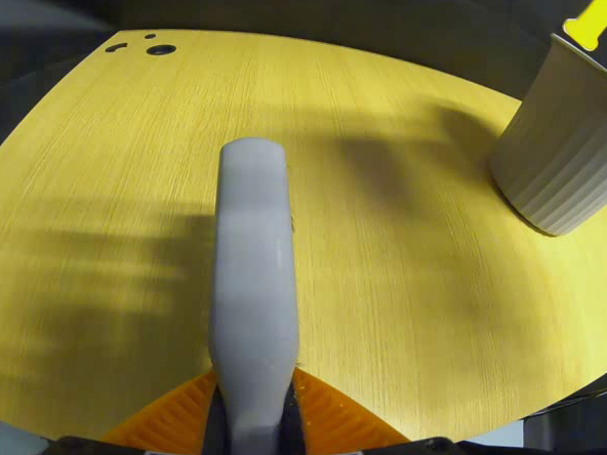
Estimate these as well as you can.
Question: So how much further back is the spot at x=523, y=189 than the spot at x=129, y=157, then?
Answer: 6 cm.

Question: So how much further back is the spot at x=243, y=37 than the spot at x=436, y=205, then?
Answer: 18 cm.

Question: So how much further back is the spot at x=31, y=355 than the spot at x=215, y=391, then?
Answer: 5 cm.

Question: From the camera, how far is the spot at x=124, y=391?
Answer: 17 cm.

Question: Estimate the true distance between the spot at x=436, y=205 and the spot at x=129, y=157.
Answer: 33 cm.

